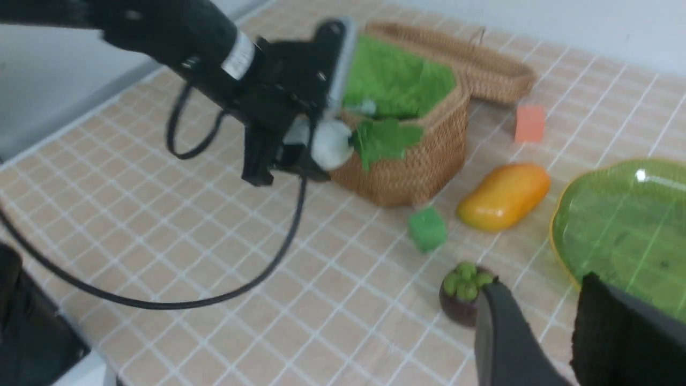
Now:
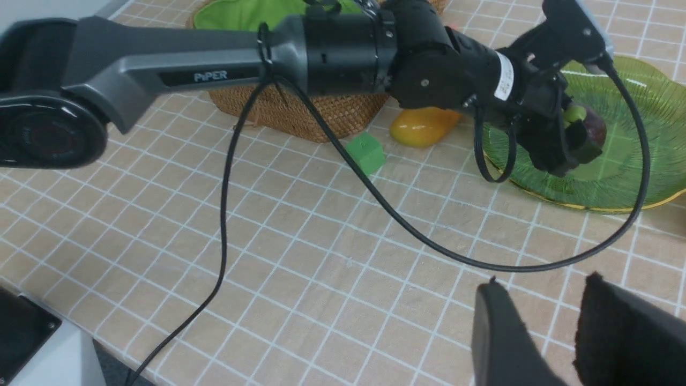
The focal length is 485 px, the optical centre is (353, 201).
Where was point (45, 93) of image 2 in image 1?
moved
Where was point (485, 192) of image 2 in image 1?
[551, 298]
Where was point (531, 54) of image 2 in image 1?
moved
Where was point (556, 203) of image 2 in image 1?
hidden
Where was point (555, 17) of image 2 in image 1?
moved
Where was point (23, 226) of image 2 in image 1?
[77, 239]
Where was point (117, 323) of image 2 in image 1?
[144, 365]
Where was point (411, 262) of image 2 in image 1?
[458, 363]
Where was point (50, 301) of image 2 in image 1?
[85, 326]
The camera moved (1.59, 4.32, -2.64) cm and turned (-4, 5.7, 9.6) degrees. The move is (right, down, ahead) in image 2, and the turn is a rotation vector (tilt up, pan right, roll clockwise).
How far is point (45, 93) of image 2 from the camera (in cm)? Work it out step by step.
Same point in image 1: it moved, so can't triangulate
Depth by eye ~ 28.8 cm
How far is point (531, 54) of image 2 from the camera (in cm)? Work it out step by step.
Same point in image 1: it moved, so can't triangulate
Depth by eye ~ 43.1 cm
